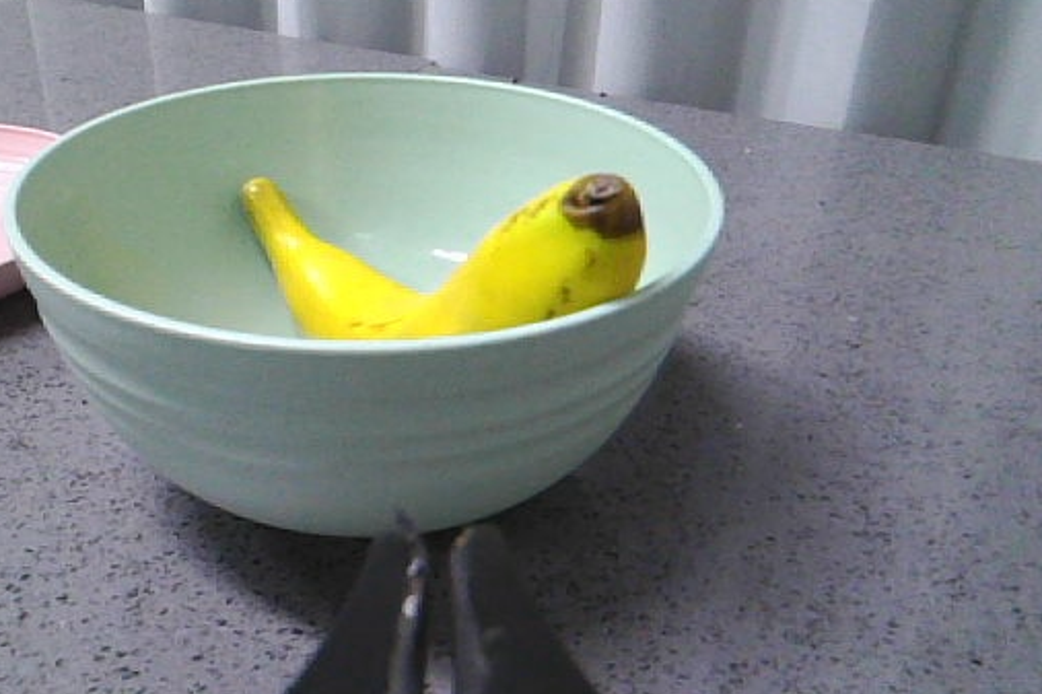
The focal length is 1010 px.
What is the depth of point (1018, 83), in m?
0.591
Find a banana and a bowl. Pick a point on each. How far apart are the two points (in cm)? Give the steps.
Banana: pixel (567, 254), depth ≈ 22.9 cm
Bowl: pixel (309, 435), depth ≈ 21.9 cm
Gap in the image plane ≈ 7.0 cm
Depth gap = 22.9 - 21.9 = 1.0 cm
Straight-line distance = sqrt(gap in the image plane^2 + depth gap^2) = sqrt(7.0^2 + 1.0^2) = 7.1 cm
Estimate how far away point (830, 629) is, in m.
0.265
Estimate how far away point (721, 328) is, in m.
0.404
